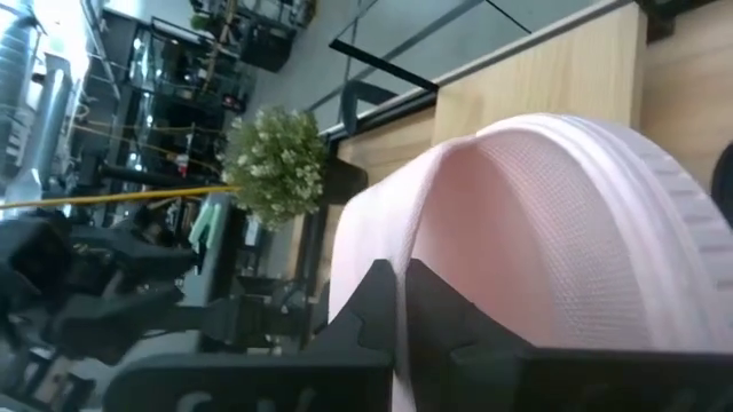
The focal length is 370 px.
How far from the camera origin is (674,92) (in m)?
0.248

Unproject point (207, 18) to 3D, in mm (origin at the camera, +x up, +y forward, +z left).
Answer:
(2233, 4318, 1821)

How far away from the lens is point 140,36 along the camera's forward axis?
428.8cm

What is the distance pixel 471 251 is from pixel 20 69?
5062 millimetres

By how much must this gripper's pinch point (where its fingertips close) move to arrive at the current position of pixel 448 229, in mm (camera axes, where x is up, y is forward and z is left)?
(11, 32, -22)

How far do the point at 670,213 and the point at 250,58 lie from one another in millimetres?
4698

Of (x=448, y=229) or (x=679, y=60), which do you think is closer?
(x=448, y=229)

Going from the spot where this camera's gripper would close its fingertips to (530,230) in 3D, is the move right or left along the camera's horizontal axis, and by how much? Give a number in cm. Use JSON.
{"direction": "right", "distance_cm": 4.9}

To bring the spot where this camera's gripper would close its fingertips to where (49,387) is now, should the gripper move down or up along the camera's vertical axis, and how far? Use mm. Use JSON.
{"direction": "down", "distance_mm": 106}

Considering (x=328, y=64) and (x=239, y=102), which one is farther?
(x=239, y=102)

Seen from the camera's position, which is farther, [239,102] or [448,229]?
[239,102]

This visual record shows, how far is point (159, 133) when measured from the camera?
465.2cm

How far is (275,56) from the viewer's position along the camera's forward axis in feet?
14.526

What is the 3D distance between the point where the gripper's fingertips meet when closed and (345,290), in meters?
0.025

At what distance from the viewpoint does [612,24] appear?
0.255 meters

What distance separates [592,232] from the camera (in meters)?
0.110

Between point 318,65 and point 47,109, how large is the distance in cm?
294.3

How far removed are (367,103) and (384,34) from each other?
2.353 m

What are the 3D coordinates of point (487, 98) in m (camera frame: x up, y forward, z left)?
(0.102, 0.345, -0.116)

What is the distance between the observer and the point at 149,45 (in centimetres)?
433.9

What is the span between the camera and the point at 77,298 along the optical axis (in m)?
0.292

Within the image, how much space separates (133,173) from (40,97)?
3976mm

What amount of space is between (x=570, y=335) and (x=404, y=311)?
0.227ft

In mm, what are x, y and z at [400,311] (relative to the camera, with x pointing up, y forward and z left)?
(-25, 88, -9)

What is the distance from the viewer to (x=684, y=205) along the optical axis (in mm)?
95

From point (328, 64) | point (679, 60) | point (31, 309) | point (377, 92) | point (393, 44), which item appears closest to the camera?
point (679, 60)

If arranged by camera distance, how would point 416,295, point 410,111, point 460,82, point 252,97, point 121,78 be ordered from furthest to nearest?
point 252,97 > point 121,78 > point 410,111 > point 460,82 > point 416,295
